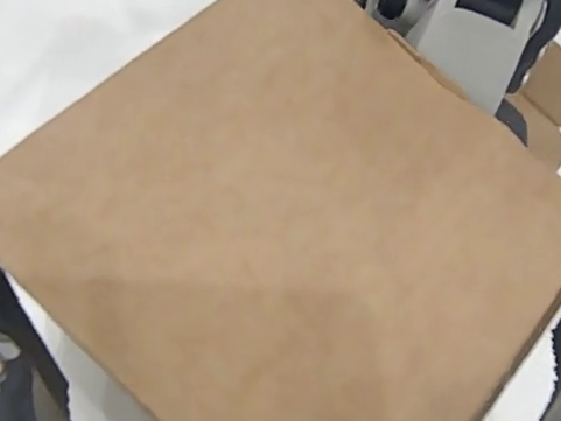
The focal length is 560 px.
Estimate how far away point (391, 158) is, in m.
0.097
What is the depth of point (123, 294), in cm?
8.1
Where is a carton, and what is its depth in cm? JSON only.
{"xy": [283, 313], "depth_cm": 8.4}
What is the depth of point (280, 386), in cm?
8.1
